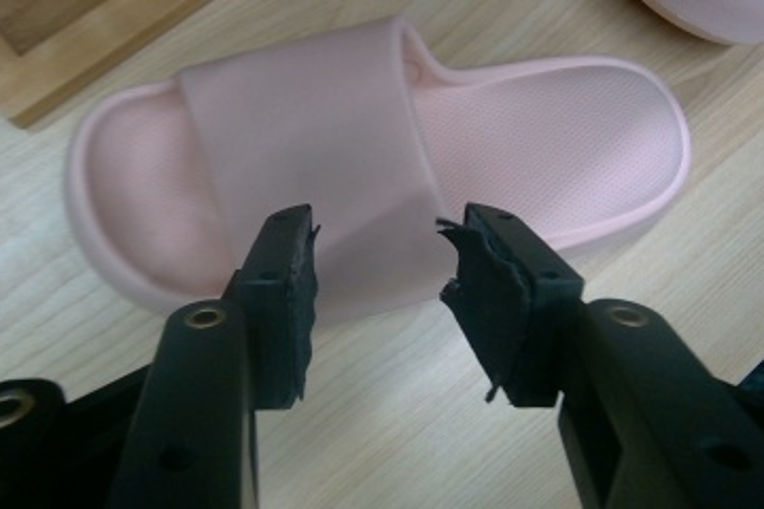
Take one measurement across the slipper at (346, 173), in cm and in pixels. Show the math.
Real size: about 24.2 cm
Edge pixels: (79, 240), (668, 93)
Size in the image = sqrt((668 - 79)^2 + (240 - 93)^2) = 607 px
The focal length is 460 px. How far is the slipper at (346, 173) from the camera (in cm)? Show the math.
Distance from the camera = focal length * real size / size in the image = 460 * 24.2 / 607 = 18.3 cm
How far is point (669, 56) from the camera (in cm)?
23.2
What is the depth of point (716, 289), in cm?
22.1
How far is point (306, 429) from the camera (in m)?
0.198
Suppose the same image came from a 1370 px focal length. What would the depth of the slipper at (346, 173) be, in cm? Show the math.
Distance from the camera = focal length * real size / size in the image = 1370 * 24.2 / 607 = 54.6 cm
